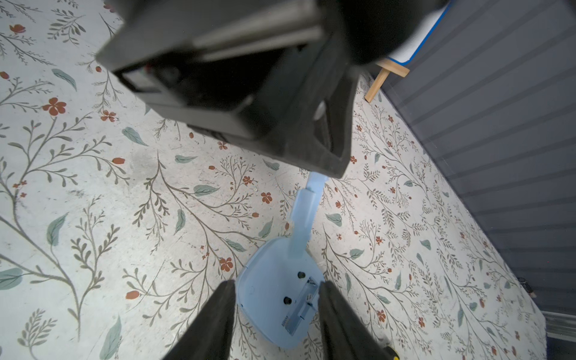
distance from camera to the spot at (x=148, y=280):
20.8 cm
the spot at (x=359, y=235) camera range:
34.4 cm
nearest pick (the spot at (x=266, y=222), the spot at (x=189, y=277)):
The spot at (x=189, y=277)
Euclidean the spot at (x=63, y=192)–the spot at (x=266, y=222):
21.9 cm
